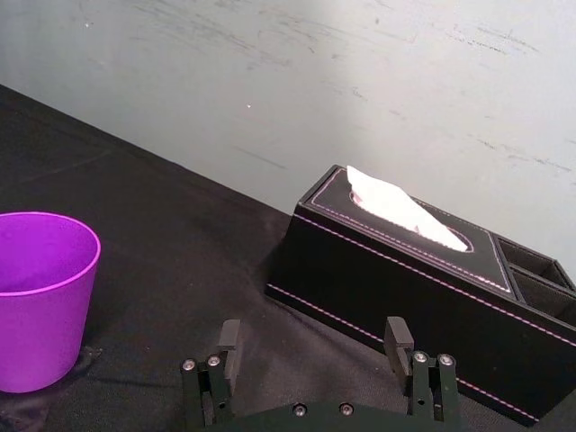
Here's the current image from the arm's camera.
Not the pixel distance, the real one: how far is the point at column 463, row 290 from the point at column 22, row 50, in cm? -> 105.1
What's the camera-distance offset of the point at column 475, row 265 beyond the point at column 33, row 389, in cm? -> 8.4
Order the point at column 22, row 50 and the point at column 463, row 290 by distance to the camera: which is closest? -> point at column 463, row 290
I'm wondering how far the point at column 475, row 265 is from the point at column 121, row 296. (in cm) -> 27.2
Estimate depth: the point at column 221, row 219. (in cm) -> 39.5
Compute the norm of the vector from the point at column 33, row 389 to the point at column 517, row 304. (in cm) -> 30.2
